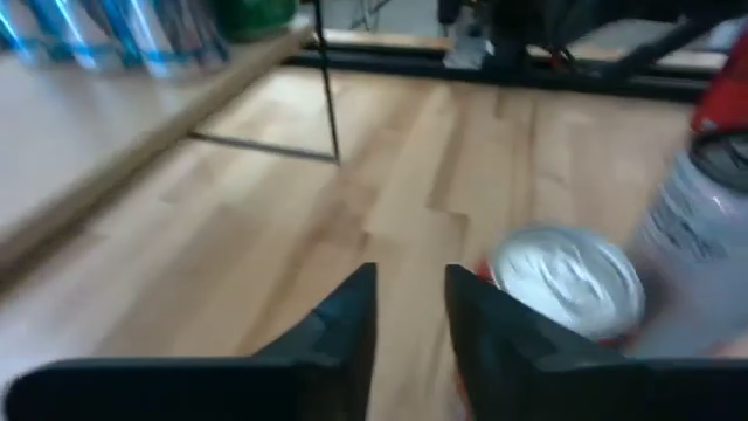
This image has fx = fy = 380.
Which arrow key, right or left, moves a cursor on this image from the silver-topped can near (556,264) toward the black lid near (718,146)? right
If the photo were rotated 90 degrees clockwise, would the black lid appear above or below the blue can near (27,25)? below
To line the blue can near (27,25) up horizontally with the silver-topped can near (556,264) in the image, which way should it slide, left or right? right
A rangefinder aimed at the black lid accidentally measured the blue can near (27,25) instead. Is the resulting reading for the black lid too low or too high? too high
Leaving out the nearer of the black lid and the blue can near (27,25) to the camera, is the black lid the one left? no
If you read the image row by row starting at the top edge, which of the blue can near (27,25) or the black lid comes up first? the blue can
